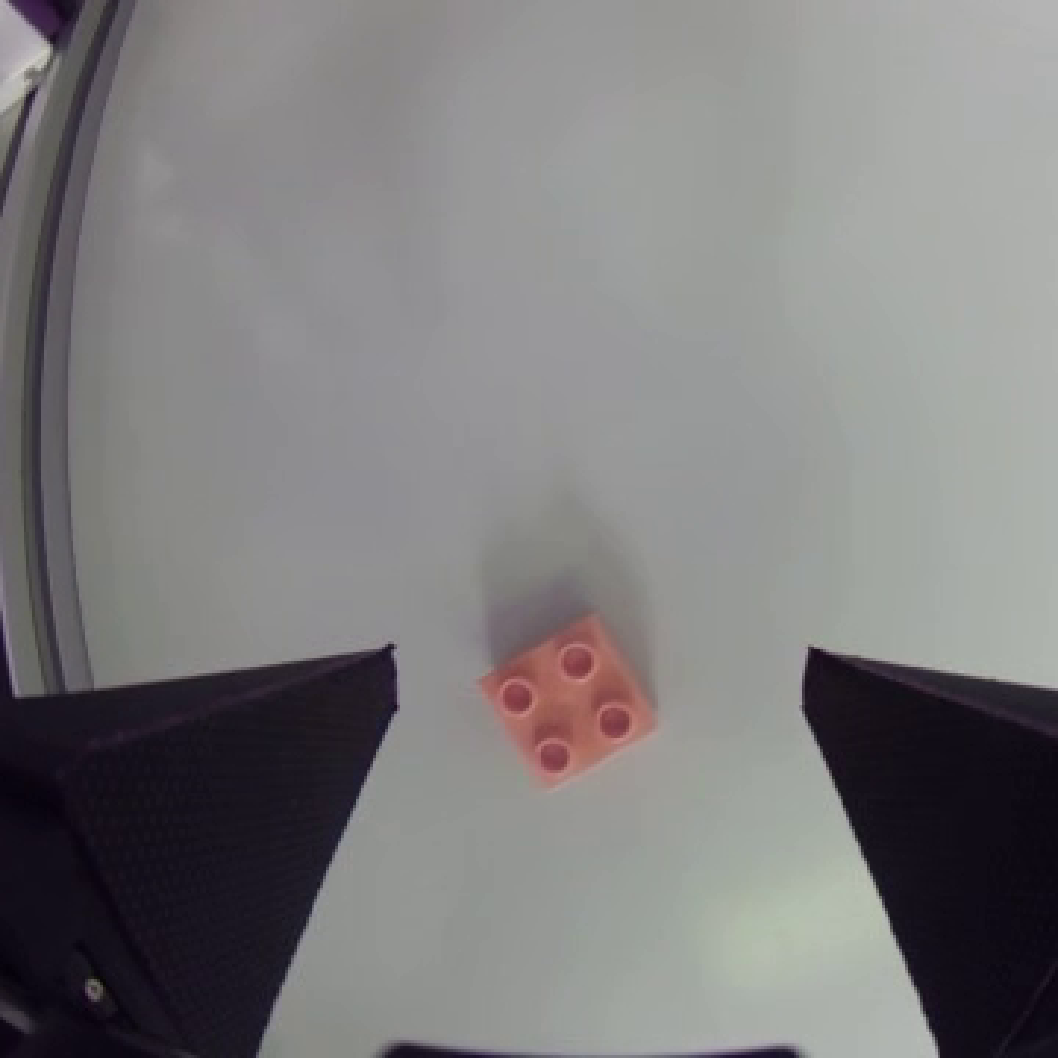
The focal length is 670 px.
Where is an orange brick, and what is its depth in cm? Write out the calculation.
Location: (565, 695)
Edges: (537, 648), (603, 759)
Span in the image = sqrt((603 - 537)**2 + (759 - 648)**2) = 129 px
True span ~ 3.1 cm
Depth = focal length * true span / span in the image = 670 * 3.1 / 129 = 16.1 cm
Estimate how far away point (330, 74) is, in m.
0.203
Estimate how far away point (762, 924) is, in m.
0.154
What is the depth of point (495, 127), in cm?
19.4
